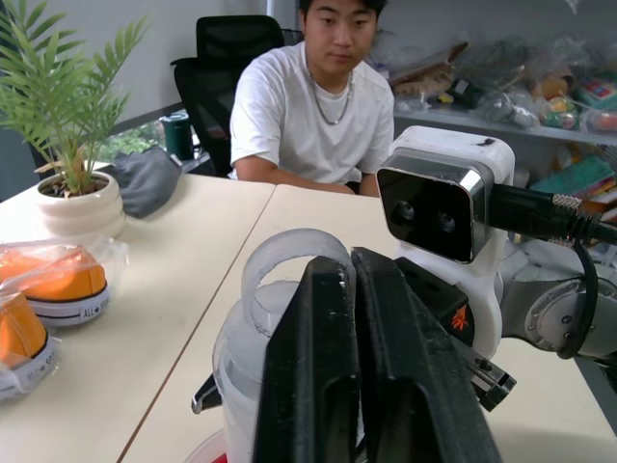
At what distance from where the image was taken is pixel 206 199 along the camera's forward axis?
597 millimetres

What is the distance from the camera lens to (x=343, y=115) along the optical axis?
3.177 feet

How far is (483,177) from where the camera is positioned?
0.130 m

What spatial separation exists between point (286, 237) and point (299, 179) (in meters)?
0.811

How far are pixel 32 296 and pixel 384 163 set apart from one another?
0.330 meters

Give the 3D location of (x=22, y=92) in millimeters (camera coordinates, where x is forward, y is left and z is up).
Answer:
(358, 270, 136)

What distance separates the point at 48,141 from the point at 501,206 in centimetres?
43.9

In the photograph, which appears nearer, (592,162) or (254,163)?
(254,163)

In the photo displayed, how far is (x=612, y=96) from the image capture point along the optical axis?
1.243 meters

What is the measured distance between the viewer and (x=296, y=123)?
929 millimetres

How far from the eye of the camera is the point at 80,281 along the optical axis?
1.115ft

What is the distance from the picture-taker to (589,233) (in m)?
0.116

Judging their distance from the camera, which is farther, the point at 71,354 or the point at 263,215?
the point at 263,215

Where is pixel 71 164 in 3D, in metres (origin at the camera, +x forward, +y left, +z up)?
(0.434, 0.271, 0.081)

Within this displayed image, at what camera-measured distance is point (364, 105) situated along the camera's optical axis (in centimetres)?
98.8

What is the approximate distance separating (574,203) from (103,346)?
1.203ft

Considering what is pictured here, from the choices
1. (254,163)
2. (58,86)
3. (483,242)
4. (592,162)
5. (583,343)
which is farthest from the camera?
(592,162)

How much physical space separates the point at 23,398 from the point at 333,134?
2.730ft

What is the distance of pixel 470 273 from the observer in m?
0.158

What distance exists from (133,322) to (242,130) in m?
0.609

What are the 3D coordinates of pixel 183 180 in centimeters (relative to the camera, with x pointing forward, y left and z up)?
(64.8, 21.0, 9.2)

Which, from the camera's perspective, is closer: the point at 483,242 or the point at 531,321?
the point at 483,242

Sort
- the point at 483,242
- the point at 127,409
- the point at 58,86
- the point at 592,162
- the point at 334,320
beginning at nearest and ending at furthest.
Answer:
the point at 334,320, the point at 483,242, the point at 127,409, the point at 58,86, the point at 592,162
